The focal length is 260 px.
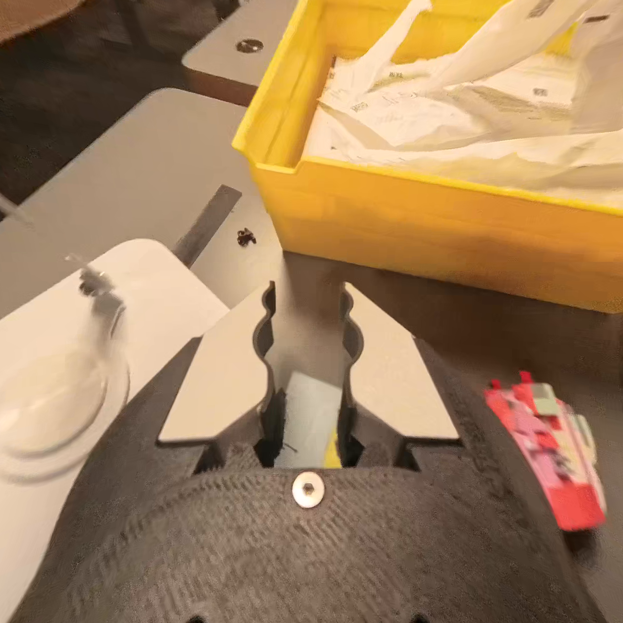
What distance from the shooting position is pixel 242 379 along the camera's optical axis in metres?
0.08

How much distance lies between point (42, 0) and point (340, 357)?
19.3 centimetres

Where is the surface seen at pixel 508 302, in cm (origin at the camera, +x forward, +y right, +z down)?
(20.6, 15.6, -0.7)

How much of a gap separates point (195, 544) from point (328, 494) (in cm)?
2.4

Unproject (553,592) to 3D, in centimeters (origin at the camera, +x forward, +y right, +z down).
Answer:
(4.1, 3.8, 4.4)

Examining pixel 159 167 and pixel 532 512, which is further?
pixel 159 167

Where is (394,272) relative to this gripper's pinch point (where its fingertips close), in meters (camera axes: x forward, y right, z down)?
(0.064, 0.069, -0.017)

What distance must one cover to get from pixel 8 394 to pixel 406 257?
0.900 ft

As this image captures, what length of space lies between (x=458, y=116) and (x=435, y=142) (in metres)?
0.02

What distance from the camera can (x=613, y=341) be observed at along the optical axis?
194 millimetres

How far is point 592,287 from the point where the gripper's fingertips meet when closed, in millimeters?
186

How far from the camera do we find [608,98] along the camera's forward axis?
6.46 inches

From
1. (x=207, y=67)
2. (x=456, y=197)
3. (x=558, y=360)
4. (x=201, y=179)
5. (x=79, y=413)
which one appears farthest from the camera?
(x=207, y=67)

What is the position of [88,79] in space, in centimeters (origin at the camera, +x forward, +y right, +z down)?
(149.3, -127.4, -132.3)

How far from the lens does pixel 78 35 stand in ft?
5.51

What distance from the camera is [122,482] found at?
2.14 inches

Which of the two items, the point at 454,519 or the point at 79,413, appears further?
the point at 79,413

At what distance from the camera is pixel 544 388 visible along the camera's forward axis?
0.15m

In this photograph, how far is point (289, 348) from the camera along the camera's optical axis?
7.43 inches

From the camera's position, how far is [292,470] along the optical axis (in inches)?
2.09

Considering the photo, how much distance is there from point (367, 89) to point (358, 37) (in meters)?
0.07

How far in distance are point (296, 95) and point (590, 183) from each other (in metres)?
0.20

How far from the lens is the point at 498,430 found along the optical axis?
0.07m

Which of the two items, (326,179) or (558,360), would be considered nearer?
(326,179)

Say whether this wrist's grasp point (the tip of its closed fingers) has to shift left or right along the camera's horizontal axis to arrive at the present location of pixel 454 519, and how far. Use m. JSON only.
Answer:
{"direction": "right", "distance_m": 0.025}

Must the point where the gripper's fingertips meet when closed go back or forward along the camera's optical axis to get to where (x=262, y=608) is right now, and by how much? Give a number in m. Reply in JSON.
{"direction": "back", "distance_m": 0.115}

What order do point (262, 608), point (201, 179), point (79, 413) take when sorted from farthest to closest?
point (201, 179) → point (79, 413) → point (262, 608)
